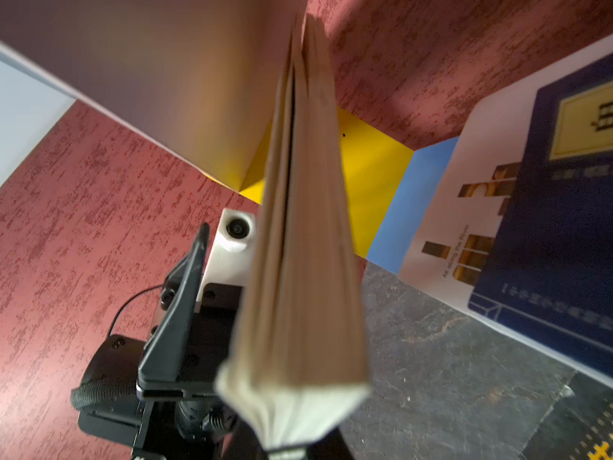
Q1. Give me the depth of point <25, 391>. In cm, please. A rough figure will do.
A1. approx. 51 centimetres

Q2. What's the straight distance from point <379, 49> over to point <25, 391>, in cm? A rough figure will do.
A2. approx. 93 centimetres

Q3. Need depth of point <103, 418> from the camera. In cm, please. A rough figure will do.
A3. approx. 20 centimetres

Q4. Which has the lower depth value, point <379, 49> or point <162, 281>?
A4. point <379, 49>

